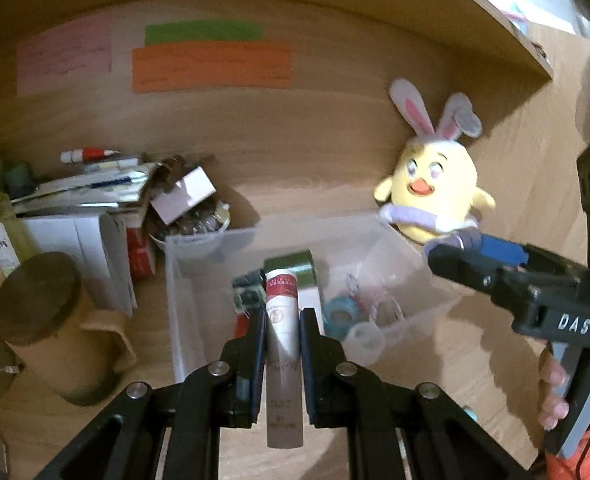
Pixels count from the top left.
> Which is more close to camera, pixel x=481, y=394 or the slim tube near x=282, y=355? Answer in a sentence.
The nearer one is the slim tube near x=282, y=355.
> Which of pixel x=323, y=455 and pixel x=393, y=30 is at the greater distance from the camera? Tell me briefly.
Farther: pixel x=393, y=30
> Quick one: depth of pixel x=271, y=218? Tell me briefly.
Roughly 437 mm.
> Pixel x=210, y=62 closer than 500 mm to the lens?
yes
> How far away does pixel x=198, y=434 sit from the point where this was shot? Tell me briefly.
About 48 mm.
> What distance is pixel x=323, y=207 from the camera at? Tell me briefly.
Maybe 467 mm.
> how far is the slim tube near x=282, y=355 from pixel x=198, y=434 in real life
Tell me briefly.
57 mm or so.
